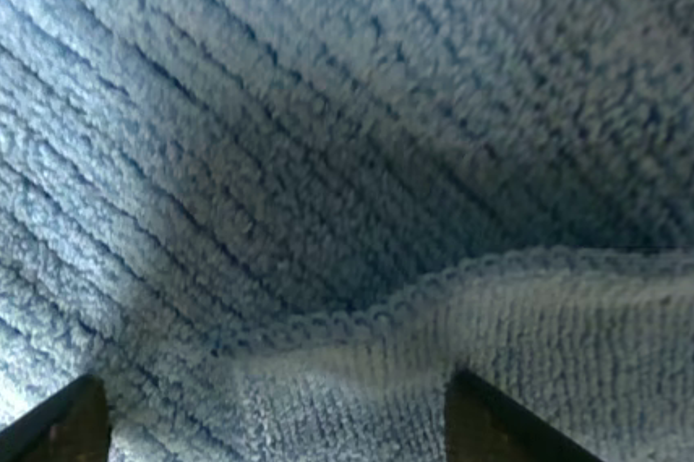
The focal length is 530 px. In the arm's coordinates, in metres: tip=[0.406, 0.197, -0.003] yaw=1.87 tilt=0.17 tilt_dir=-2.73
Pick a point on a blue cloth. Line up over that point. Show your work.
Blue cloth: at (193, 166)
Where the gripper would land: (269, 397)
Gap right in the picture: about -0.012 m
Gap up in the picture: about 0.045 m
Picture right, in the arm's axes = (cos(yaw), sin(yaw)) = (cos(1.87), sin(1.87)) = (-0.295, 0.956)
Picture up, in the arm's axes = (-sin(yaw), cos(yaw)) = (-0.956, -0.295)
Move = gap right * picture right + gap up * picture up = -0.012 * (-0.295, 0.956) + 0.045 * (-0.956, -0.295) = (-0.039, -0.025) m
Target = tip + move = (0.406, 0.197) + (-0.039, -0.025) = (0.367, 0.172) m
Length of the move = sqrt((-0.039)^2 + (-0.025)^2) = 0.046 m
Lined up to begin with (within 0.02 m)? 0.046 >= 0.02, so no
